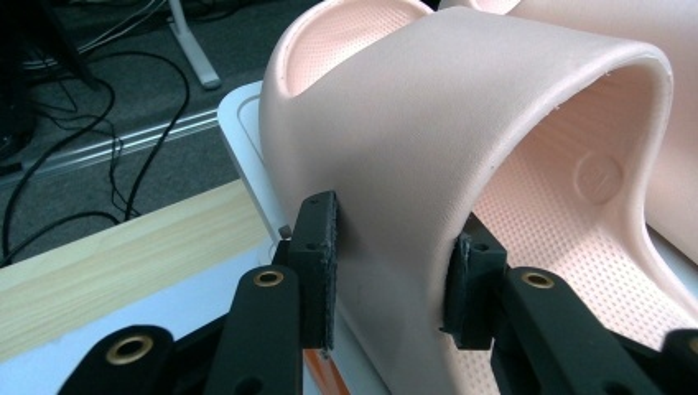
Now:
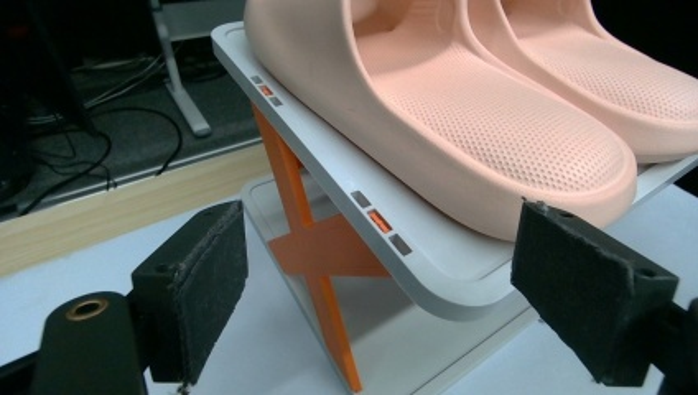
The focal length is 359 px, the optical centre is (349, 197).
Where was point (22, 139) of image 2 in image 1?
[19, 87]
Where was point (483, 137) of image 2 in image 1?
out of view
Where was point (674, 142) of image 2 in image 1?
out of view
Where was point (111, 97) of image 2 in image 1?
[111, 39]
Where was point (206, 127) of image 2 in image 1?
[215, 79]
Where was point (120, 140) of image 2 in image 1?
[124, 91]
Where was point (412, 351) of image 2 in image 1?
out of view
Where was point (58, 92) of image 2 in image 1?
[51, 39]
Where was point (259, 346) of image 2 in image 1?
out of view
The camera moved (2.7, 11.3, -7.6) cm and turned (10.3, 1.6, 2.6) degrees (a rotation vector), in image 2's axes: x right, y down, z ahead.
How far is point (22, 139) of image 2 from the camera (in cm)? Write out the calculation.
In image 1: (19, 87)
Lens distortion: small
With the camera's turn undone = (19, 87) rotated by (-10.3, -1.6, -2.6) degrees = (9, 168)
Disparity in y = 168 − 139 = 29 px
Pixels from centre = 168 − 197 = -29 px
Depth = (focal length × move down − pixels from centre × move ahead) ÷ disparity = (359 × 11.3 − (-29) × (-7.6)) ÷ 29 = (4056.7 − 220.4) ÷ 29 = 3836.3 ÷ 29 = 132.3 cm
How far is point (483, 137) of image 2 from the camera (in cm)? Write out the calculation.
In image 1: out of view, so can't triangulate
Depth by eye ≈ 13.8 cm
